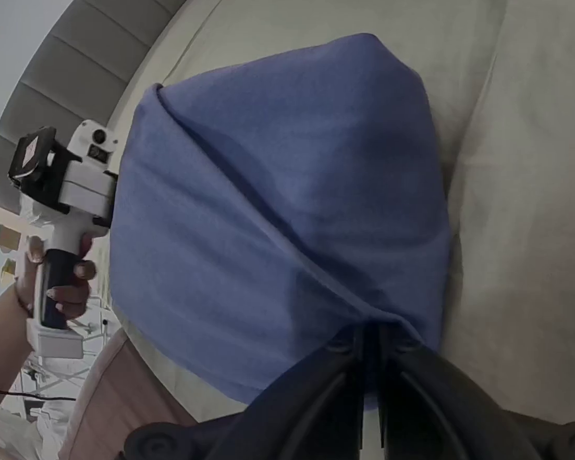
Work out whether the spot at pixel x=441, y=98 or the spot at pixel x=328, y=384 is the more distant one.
I think the spot at pixel x=441, y=98.
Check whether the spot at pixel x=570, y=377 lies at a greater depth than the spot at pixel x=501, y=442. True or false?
true
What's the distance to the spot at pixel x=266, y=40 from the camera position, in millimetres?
That's 239 millimeters.
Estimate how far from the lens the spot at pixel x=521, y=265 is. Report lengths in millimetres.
81 millimeters.
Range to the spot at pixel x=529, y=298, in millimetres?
Estimated at 77 millimeters.
